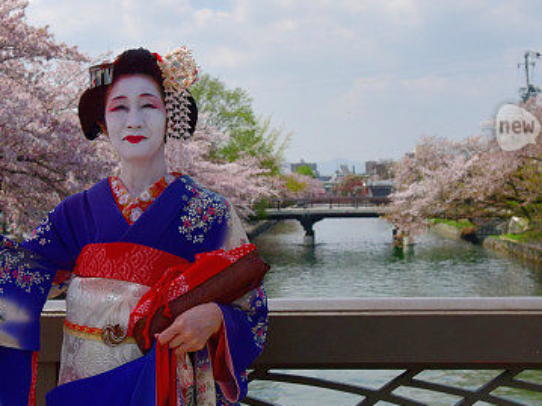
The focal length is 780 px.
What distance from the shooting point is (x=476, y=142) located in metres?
21.8

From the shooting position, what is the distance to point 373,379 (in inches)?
442

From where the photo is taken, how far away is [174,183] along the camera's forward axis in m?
1.68

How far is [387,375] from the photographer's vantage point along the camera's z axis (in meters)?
11.2

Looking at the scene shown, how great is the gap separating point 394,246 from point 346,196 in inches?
370

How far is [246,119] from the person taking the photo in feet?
103

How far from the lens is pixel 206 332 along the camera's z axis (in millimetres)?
1499

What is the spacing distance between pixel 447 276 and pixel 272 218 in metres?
12.8

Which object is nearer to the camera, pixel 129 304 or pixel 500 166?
pixel 129 304

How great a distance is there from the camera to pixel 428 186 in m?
20.4

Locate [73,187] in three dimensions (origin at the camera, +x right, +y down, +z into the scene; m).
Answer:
(-2.17, -0.16, 8.49)

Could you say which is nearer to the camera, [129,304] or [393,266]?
[129,304]

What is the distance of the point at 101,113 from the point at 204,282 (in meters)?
0.51

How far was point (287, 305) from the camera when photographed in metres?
1.73

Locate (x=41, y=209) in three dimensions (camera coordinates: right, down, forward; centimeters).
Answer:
(-249, 7, 841)

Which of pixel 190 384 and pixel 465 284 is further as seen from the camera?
pixel 465 284

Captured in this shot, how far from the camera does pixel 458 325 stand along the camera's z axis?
1686 mm

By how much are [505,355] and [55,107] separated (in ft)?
25.7

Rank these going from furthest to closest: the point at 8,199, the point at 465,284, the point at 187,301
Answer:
1. the point at 465,284
2. the point at 8,199
3. the point at 187,301

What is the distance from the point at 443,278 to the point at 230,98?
13457 millimetres

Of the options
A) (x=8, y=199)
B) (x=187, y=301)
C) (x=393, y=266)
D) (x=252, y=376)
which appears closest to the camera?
(x=187, y=301)

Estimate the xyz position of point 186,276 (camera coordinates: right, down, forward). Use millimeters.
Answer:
(-165, 142, 1535)

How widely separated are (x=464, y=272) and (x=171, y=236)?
65.4 feet
